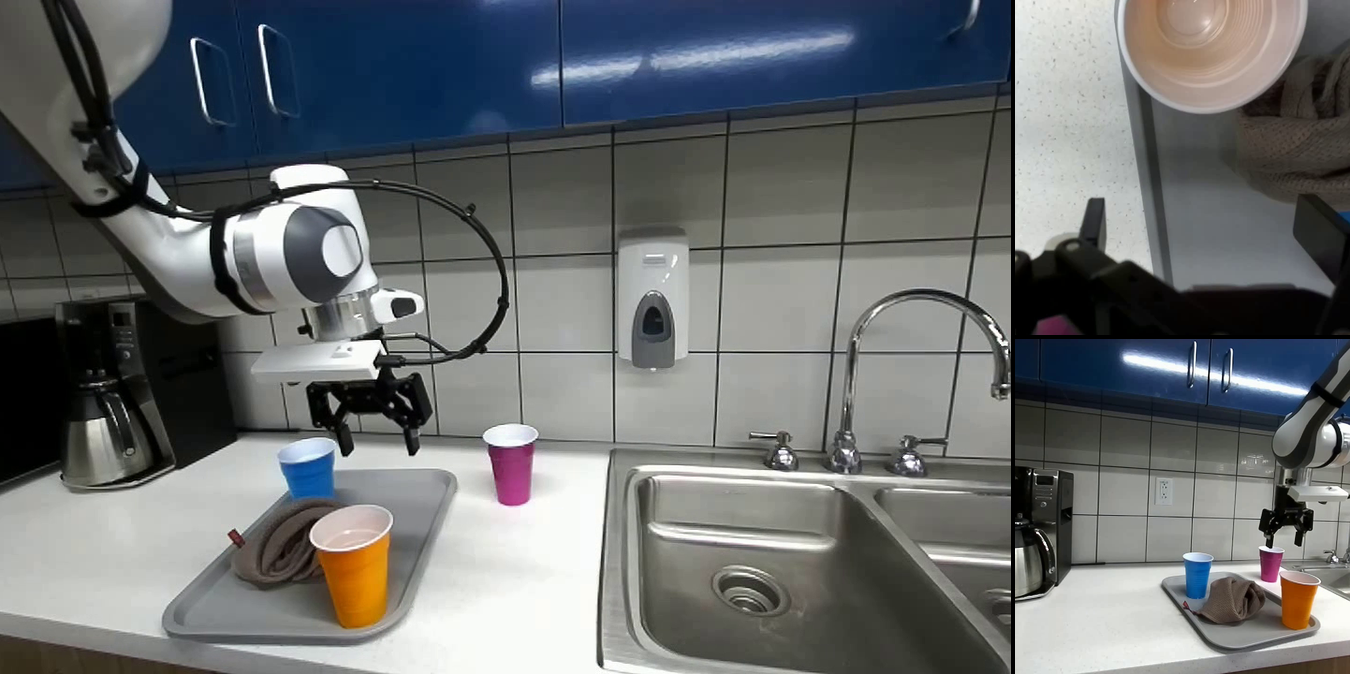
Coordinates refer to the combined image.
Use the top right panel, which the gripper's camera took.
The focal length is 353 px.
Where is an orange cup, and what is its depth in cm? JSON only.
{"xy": [1208, 63], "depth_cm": 25.5}
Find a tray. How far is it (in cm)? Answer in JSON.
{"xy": [1203, 232], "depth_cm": 38.9}
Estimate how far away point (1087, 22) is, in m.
0.29
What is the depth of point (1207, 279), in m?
0.42
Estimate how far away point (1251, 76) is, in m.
0.20
